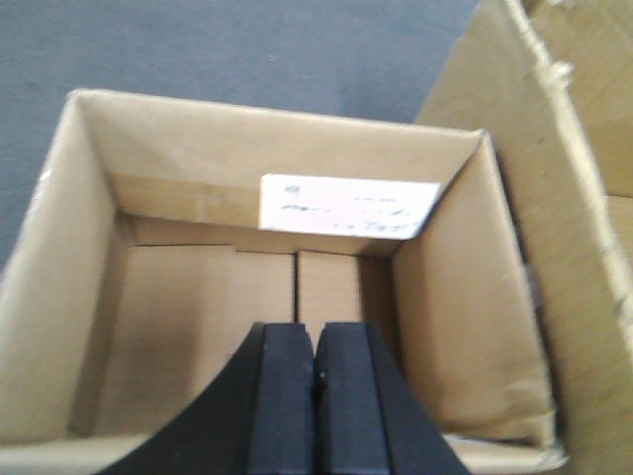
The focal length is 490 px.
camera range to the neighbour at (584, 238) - 0.205 meters
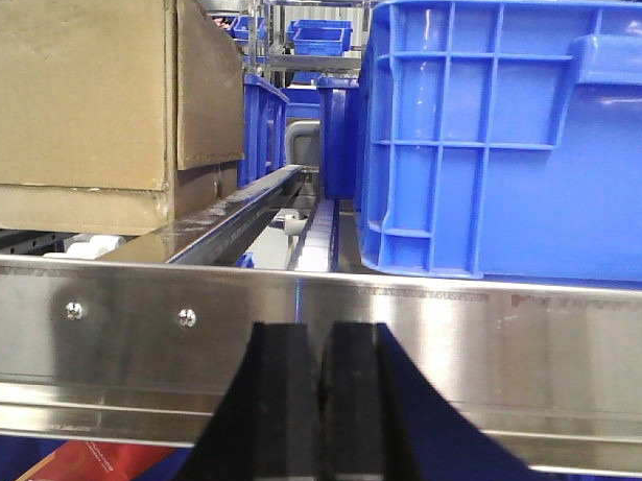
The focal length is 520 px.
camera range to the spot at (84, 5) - 0.387 meters
